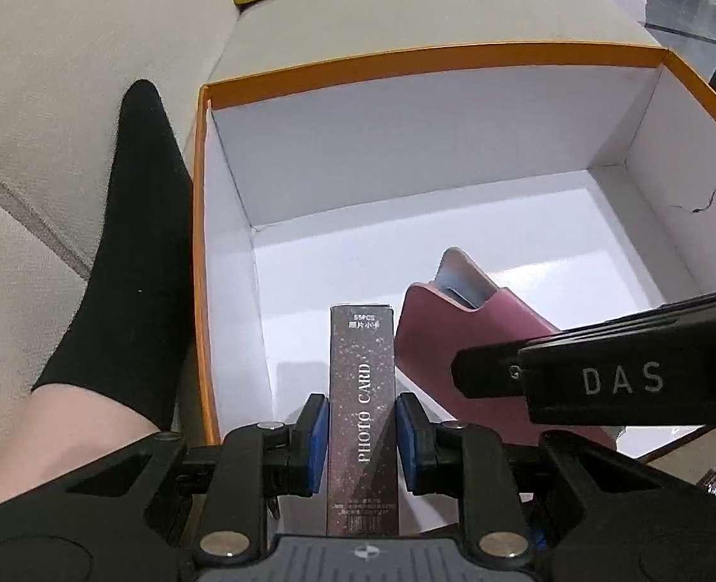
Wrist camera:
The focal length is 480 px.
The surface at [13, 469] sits 0.147 metres from the camera.
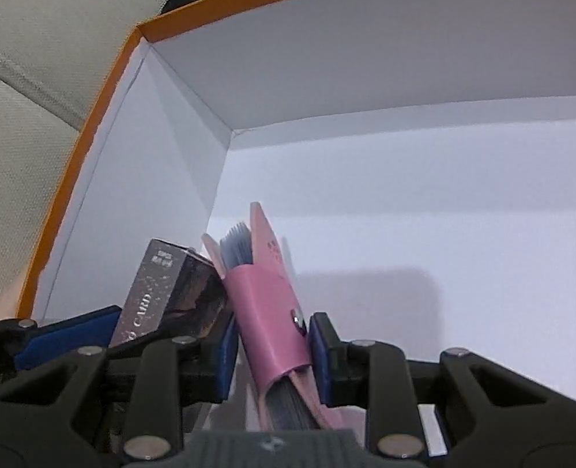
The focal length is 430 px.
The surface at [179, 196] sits 0.242 metres from the camera.
